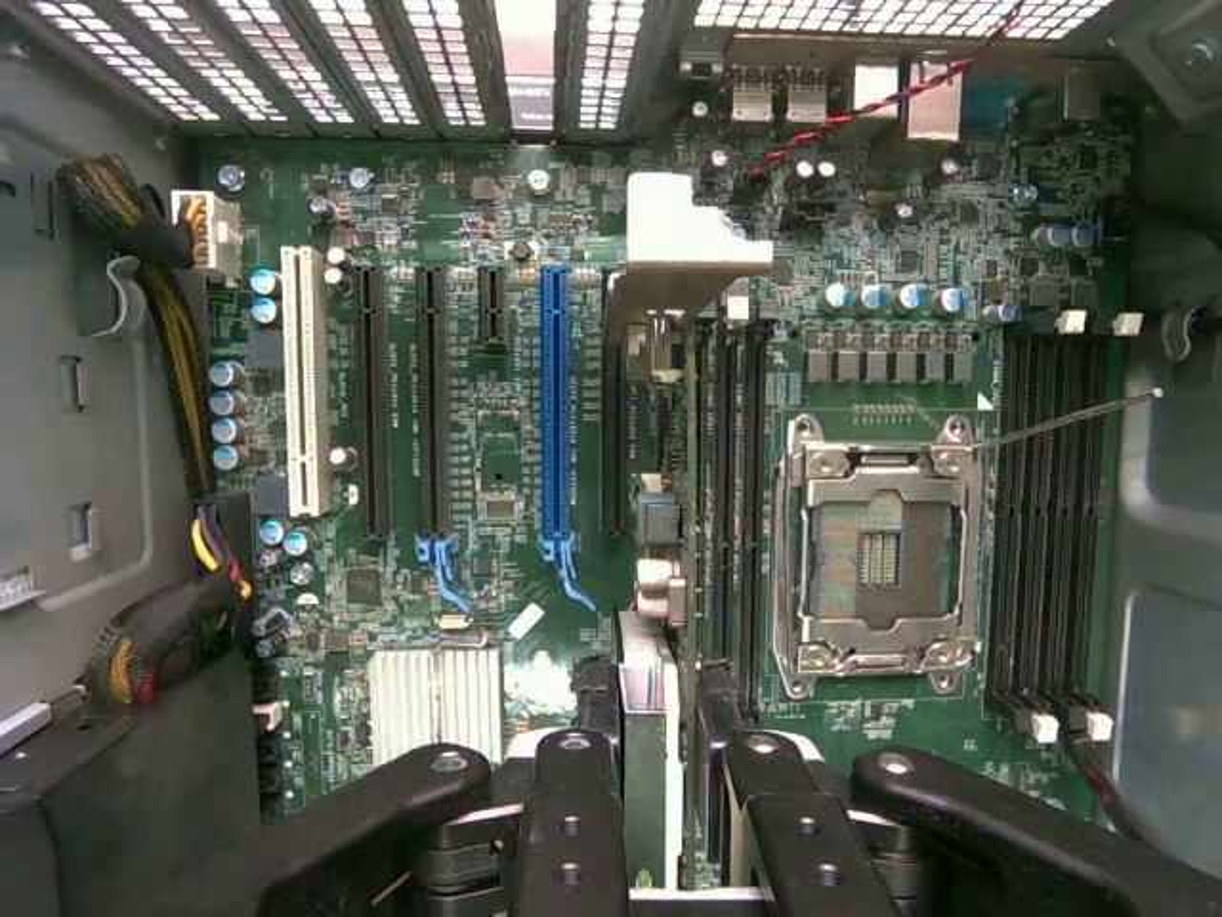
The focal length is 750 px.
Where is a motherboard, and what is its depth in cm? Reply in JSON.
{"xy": [464, 463], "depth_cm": 25.5}
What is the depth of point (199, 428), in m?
0.239
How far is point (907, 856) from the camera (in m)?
0.100
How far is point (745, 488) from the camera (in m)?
0.261
